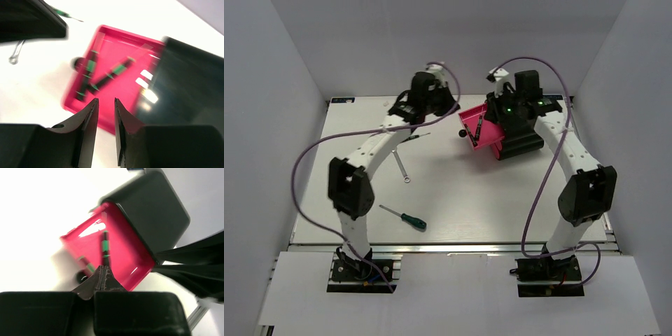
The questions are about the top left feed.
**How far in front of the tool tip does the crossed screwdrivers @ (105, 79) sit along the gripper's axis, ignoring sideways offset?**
Looks like 4 inches.

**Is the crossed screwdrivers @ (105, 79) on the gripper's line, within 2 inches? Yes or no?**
no

